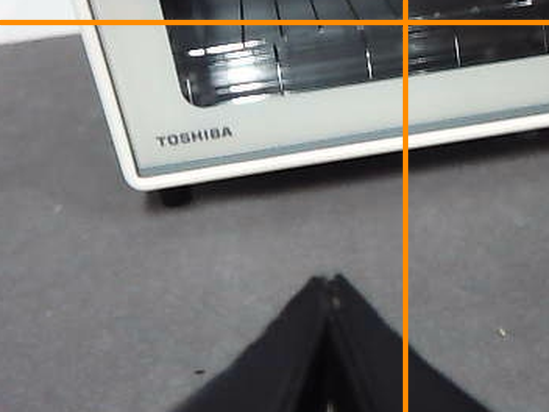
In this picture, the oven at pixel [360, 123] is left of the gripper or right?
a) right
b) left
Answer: a
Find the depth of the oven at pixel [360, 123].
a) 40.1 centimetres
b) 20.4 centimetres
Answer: a
